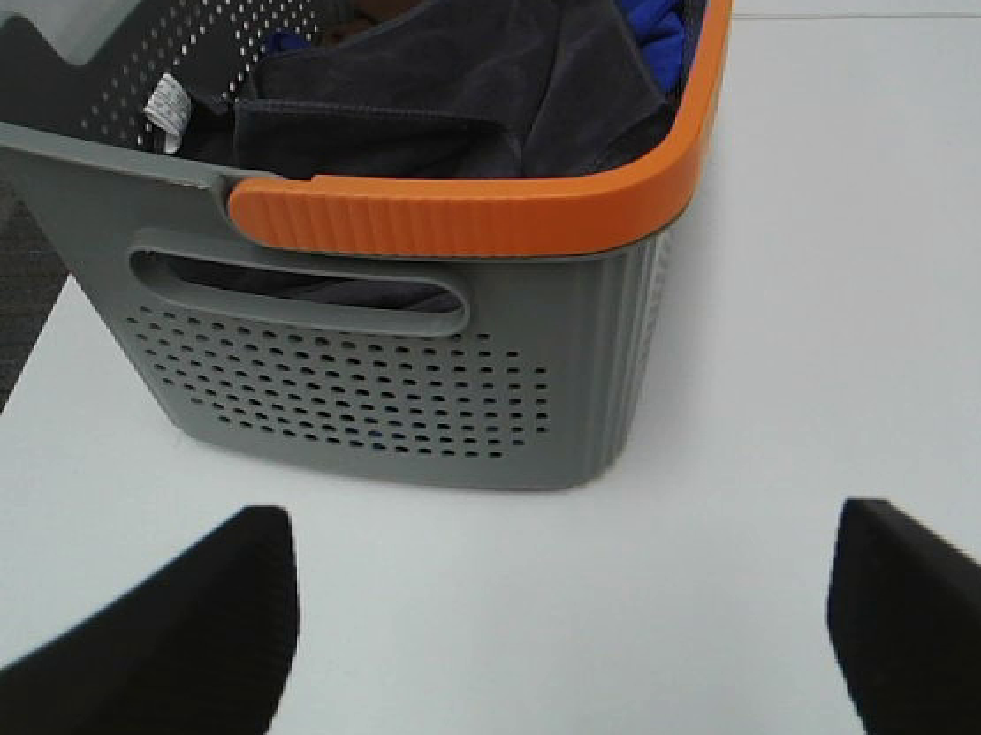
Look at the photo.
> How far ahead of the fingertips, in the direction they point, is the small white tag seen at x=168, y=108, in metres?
0.32
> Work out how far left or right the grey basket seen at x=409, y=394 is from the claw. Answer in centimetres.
left 6
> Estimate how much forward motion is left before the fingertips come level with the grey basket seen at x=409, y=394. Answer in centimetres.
22
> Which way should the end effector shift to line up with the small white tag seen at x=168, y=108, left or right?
left
